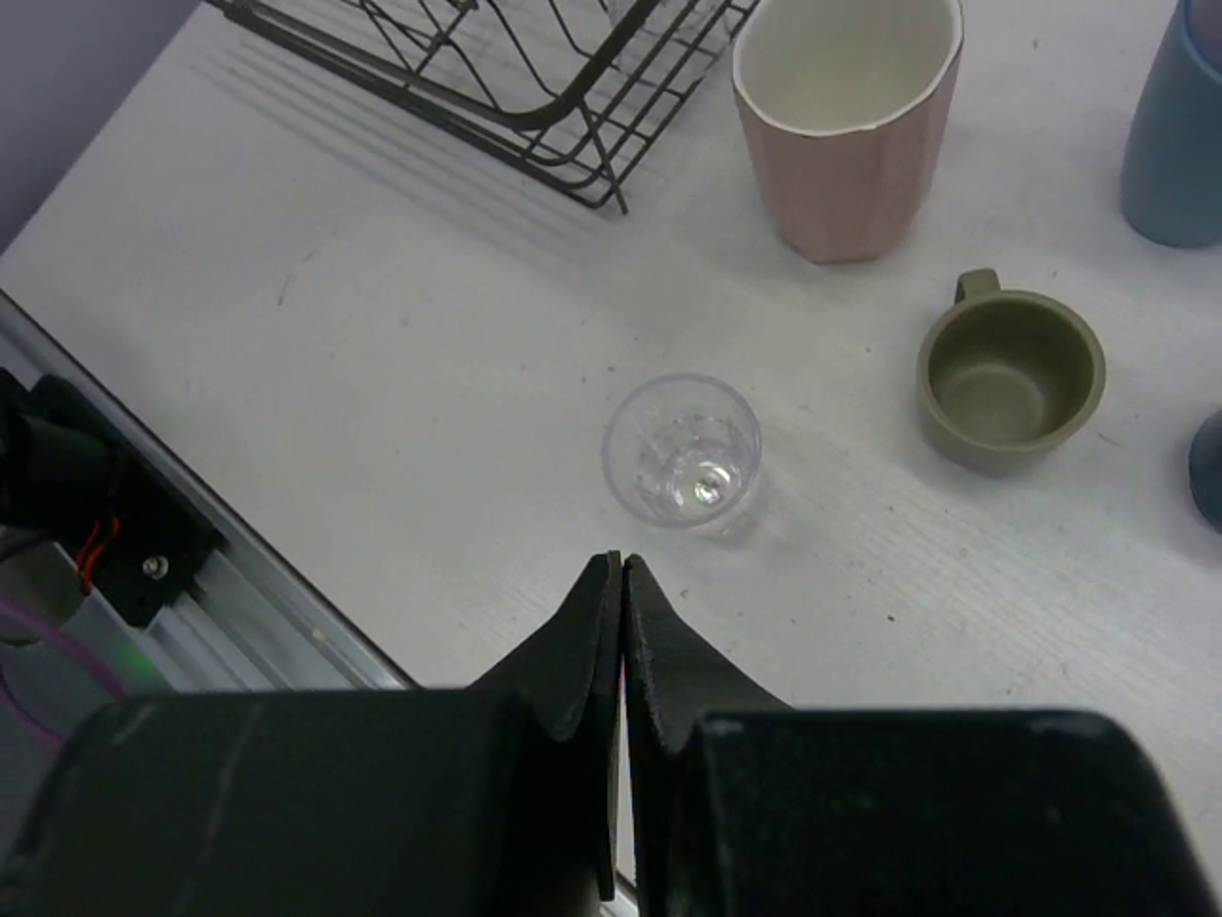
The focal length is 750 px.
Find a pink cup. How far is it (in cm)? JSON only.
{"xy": [842, 81], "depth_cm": 31.8}
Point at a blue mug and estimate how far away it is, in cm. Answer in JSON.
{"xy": [1173, 157], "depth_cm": 28.2}
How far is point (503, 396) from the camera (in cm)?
40.2
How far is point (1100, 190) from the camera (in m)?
0.34
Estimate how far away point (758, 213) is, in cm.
39.0
